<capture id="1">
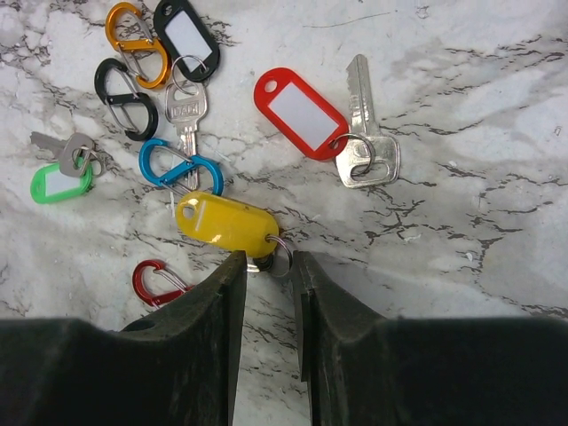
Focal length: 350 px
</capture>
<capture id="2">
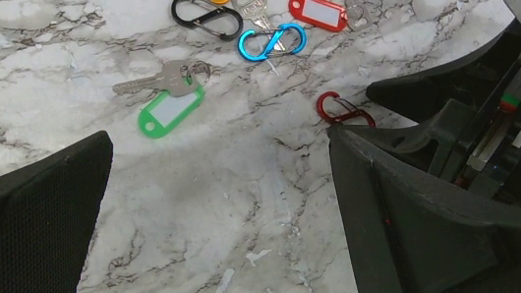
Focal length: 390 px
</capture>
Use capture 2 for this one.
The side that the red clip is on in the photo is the right.
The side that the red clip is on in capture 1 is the left.
